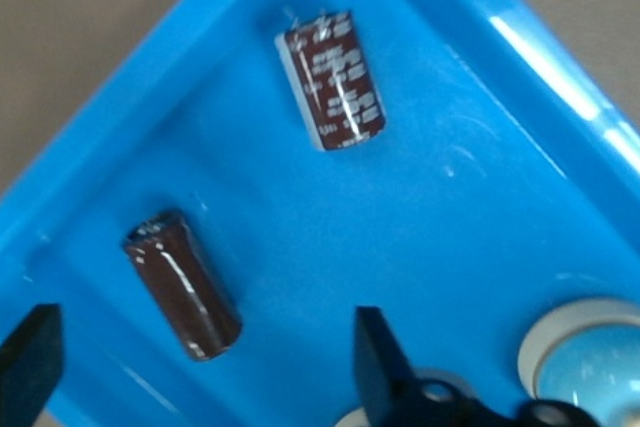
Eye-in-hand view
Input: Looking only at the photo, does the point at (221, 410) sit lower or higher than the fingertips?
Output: Lower.
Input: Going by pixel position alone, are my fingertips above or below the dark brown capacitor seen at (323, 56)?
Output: Below.
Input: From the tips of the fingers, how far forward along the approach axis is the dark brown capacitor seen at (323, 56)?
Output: 2.8 cm.
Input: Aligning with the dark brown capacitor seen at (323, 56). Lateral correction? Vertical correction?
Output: 3.9 cm right, 8.8 cm up.
